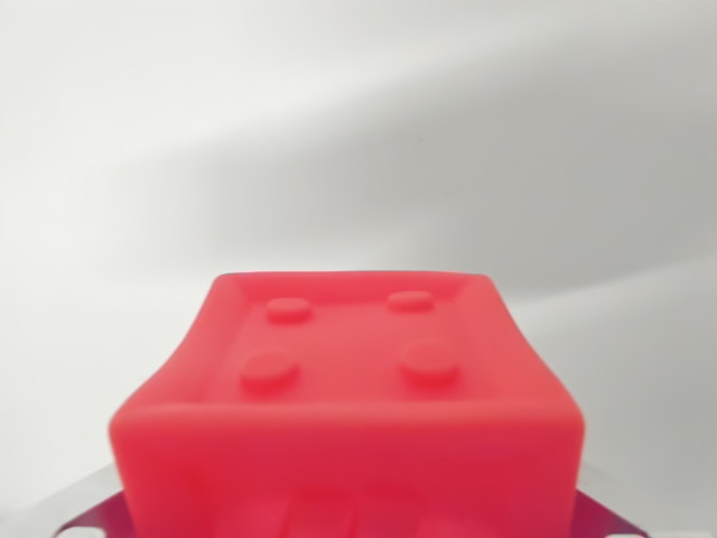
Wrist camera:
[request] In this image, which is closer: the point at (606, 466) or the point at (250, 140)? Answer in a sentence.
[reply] Of the point at (606, 466) and the point at (250, 140), the one in front from the camera's view is the point at (250, 140).
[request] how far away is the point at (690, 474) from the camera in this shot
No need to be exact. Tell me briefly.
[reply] The depth of the point at (690, 474) is 228 millimeters.
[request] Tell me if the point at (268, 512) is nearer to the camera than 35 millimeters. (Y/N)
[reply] N
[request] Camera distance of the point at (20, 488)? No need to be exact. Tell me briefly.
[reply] The point at (20, 488) sits 229 millimeters from the camera.
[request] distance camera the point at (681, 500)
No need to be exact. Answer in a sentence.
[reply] From the lens, the point at (681, 500) is about 231 millimeters away.
